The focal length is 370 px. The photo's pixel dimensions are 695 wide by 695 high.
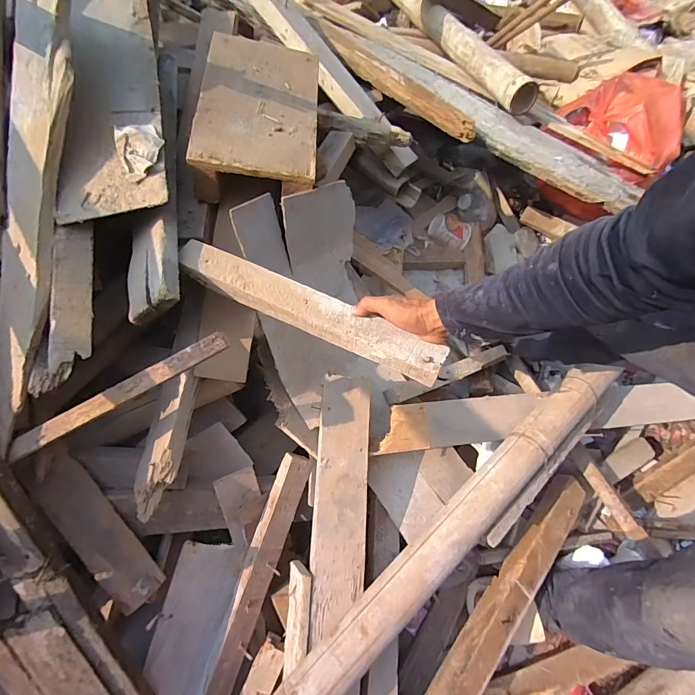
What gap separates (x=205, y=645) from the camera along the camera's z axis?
0.73 metres

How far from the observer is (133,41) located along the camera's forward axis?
0.63 m

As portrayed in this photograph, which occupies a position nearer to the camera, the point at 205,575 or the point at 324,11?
the point at 205,575

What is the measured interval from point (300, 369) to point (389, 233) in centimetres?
51.2

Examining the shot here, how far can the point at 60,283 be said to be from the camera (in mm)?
512

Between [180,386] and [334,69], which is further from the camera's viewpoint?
[334,69]

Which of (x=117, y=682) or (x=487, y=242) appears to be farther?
(x=487, y=242)

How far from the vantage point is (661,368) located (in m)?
0.54

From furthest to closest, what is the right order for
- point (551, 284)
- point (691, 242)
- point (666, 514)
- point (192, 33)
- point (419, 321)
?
1. point (666, 514)
2. point (192, 33)
3. point (419, 321)
4. point (551, 284)
5. point (691, 242)

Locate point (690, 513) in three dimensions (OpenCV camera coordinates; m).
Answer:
(0.976, 0.473, 1.052)

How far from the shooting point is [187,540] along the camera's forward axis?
0.76m

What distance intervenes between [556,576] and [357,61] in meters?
1.36

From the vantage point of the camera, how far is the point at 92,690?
0.59m

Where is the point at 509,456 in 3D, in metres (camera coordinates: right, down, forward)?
(0.323, 0.216, 0.735)

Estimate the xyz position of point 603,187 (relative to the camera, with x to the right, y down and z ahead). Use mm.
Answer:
(663, -415, 955)

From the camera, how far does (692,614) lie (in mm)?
490

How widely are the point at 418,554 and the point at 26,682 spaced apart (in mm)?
626

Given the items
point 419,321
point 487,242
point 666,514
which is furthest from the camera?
point 487,242

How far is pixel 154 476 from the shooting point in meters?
0.65

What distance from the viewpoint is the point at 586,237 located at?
363mm

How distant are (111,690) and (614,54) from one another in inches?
84.91

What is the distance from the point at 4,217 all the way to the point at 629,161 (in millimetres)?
1453

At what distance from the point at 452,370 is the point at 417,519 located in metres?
0.35
